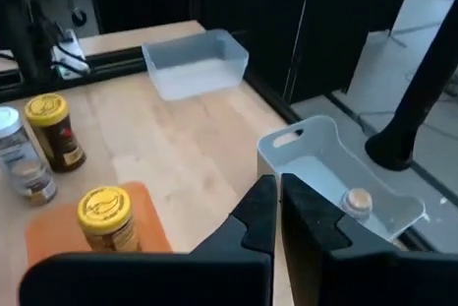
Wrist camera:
Considering the gripper fingers open to 7 centimeters, is the spice jar seen at [45, 107] narrow enough to fit between them? Answer in JSON. Answer: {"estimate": true}
Should the spice jar seen at [45, 107] be slid right or left to be centred horizontally, assuming the camera doesn't move? Answer in JSON. Answer: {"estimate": "right"}
Vertical direction only, in the image: which way is the spice jar seen at [45, 107] from the yellow-lidded jar seen at [104, 209], up or down? Answer in JSON. Answer: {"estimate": "up"}
